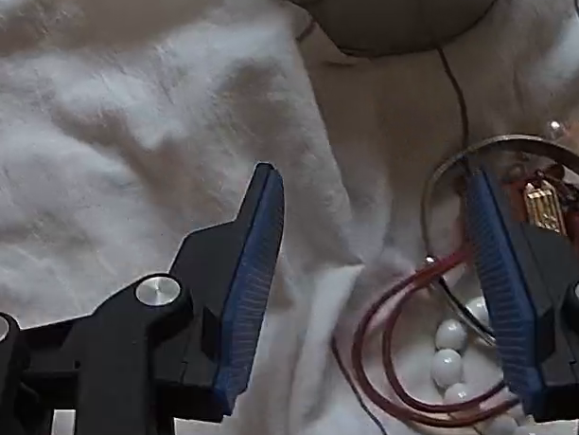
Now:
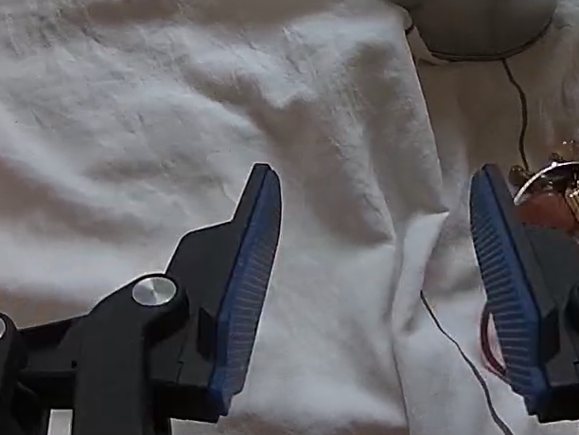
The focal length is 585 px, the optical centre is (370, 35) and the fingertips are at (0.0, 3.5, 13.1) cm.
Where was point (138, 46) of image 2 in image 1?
[4, 86]
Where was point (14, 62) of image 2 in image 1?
out of view
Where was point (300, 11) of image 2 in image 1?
[174, 23]
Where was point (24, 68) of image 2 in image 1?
out of view
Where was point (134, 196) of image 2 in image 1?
[7, 263]
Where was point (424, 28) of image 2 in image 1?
[329, 25]
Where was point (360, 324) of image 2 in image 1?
[263, 405]
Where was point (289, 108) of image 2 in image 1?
[159, 149]
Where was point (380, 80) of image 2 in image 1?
[264, 104]
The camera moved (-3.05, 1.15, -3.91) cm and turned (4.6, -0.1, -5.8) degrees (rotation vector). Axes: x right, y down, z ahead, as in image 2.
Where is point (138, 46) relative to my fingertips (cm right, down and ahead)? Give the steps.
Same point in image 1: (4, 86)
Lens distortion: too large to triangulate
Depth by eye ≈ 18.2 cm
Right of the camera ≈ -7.6 cm
Down from the camera ≈ 0.4 cm
From the fingertips = (right, down, depth) - fingertips = (-7.6, 0.4, 18.2) - (0.0, 3.5, 13.1) = (-7.6, -3.1, 5.1) cm
Would closing now pinch that exact spot? no
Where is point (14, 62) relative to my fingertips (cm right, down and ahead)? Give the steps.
Same point in image 1: out of view, so can't triangulate
Depth by eye ≈ 16.7 cm
Right of the camera ≈ -11.7 cm
Down from the camera ≈ 0.9 cm
From the fingertips = (right, down, depth) - fingertips = (-11.7, 0.9, 16.7) - (0.0, 3.5, 13.1) = (-11.7, -2.6, 3.6) cm
Would closing now pinch that exact spot? no
